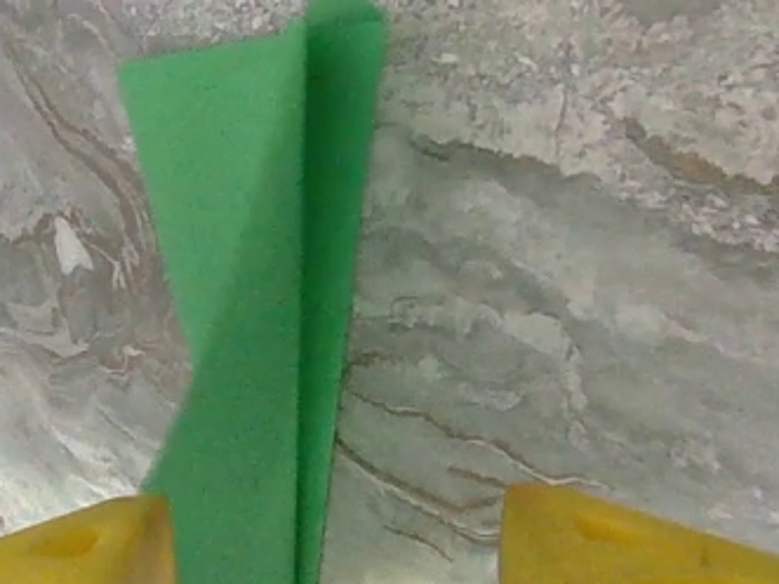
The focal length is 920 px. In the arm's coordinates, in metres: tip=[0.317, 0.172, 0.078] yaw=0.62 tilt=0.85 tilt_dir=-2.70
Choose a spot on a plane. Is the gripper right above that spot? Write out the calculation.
Plane: pixel (267, 304)
Spot straight below the gripper: (662, 336)
Gap right in the picture ≈ -0.084 m
Gap up in the picture ≈ -0.020 m (measured parallel to the ground, though from here the point appears above the landing spot)
Picture right, in the arm's axes = (cos(yaw), sin(yaw)) = (cos(0.62), sin(0.62)) = (0.814, 0.581)
Picture up, in the arm's axes = (-sin(yaw), cos(yaw)) = (-0.581, 0.814)
Move = gap right * picture right + gap up * picture up = -0.084 * (0.814, 0.581) + (-0.020) * (-0.581, 0.814) = (-0.057, -0.065) m
Goal = tip + move = (0.317, 0.172) + (-0.057, -0.065) = (0.260, 0.107) m
Distance to move = sqrt((-0.057)^2 + (-0.065)^2) = 0.086 m
Lined up (within 0.02 m)? 0.086 >= 0.02, so no
